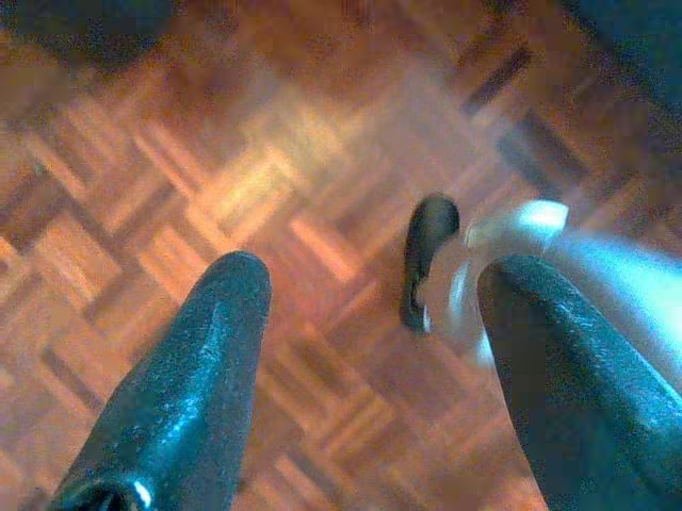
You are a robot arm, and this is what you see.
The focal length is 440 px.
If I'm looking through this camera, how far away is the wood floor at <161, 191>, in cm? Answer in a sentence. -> Looking through the camera, the wood floor at <161, 191> is about 66.9cm away.
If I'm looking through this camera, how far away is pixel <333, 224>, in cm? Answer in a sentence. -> Looking through the camera, pixel <333, 224> is about 65.6cm away.
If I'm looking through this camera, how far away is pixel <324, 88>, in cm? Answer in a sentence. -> Looking through the camera, pixel <324, 88> is about 64.8cm away.
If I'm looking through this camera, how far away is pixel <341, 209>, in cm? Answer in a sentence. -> Looking through the camera, pixel <341, 209> is about 65.4cm away.
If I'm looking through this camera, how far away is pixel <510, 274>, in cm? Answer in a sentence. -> Looking through the camera, pixel <510, 274> is about 9.1cm away.
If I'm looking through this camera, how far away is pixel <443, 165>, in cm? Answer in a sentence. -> Looking through the camera, pixel <443, 165> is about 64.1cm away.
